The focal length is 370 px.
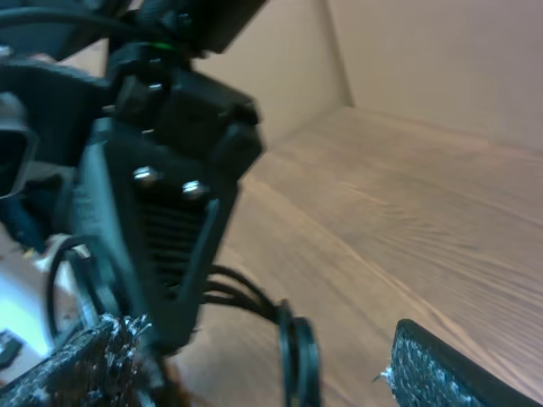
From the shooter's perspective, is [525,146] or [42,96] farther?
[525,146]

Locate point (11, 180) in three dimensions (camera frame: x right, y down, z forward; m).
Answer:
(-0.105, -0.009, 0.146)

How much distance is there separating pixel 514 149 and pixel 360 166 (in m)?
0.296

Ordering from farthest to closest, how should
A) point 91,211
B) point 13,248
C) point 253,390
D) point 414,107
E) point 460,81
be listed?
point 414,107
point 460,81
point 253,390
point 13,248
point 91,211

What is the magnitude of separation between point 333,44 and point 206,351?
878 mm

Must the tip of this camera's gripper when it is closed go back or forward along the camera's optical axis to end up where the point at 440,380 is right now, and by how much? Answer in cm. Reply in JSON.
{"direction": "back", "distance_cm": 2.5}

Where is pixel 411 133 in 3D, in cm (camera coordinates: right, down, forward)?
(33.0, -16.5, 86.8)

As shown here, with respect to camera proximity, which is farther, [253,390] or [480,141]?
[480,141]

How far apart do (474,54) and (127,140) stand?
2.384 feet

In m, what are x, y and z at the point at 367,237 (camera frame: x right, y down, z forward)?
(0.169, 0.061, 0.653)

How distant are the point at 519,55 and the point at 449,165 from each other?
21.6cm

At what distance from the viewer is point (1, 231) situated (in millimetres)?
352

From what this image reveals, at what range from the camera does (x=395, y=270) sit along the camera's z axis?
0.573 meters

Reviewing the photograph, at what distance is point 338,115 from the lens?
1097 mm

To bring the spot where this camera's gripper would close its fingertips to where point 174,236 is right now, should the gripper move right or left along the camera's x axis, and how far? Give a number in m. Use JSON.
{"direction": "left", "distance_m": 0.037}

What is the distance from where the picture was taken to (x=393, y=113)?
37.88 inches

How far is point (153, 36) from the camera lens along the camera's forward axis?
7.57 inches

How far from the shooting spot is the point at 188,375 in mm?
560

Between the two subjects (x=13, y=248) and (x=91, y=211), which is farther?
(x=13, y=248)

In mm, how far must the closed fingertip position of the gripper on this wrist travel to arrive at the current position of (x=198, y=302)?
46

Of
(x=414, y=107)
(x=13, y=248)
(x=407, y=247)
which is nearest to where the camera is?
(x=13, y=248)

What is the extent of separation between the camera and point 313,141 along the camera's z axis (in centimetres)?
102.3

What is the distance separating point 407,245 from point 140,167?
0.543 metres

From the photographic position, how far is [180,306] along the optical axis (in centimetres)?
12.7

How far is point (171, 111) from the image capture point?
148 mm

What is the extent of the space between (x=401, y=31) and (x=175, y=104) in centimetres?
79.6

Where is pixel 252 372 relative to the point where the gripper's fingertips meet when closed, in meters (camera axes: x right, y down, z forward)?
(-0.026, 0.207, 0.429)
